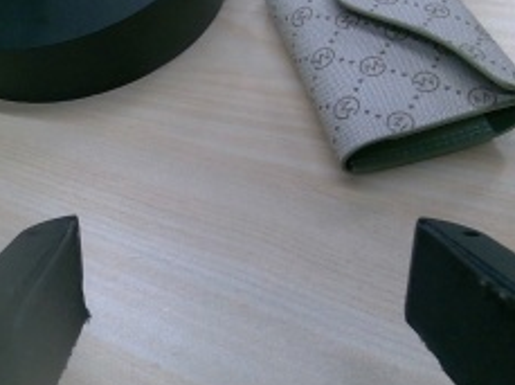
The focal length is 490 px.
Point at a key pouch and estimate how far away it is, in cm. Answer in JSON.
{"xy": [414, 86], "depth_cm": 15.8}
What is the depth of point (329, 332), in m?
0.14
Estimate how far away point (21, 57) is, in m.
0.19
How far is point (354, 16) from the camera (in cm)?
17.6
